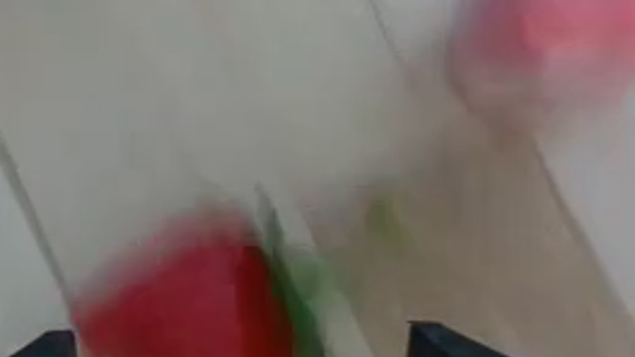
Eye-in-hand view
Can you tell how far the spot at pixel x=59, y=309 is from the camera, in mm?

127mm

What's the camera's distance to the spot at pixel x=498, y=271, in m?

0.149m

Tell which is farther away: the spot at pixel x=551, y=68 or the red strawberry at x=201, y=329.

the spot at pixel x=551, y=68

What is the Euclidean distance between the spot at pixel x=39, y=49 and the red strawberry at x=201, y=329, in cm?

6.1cm

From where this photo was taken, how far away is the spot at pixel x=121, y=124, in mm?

137mm

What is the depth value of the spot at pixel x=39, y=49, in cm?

13.6cm

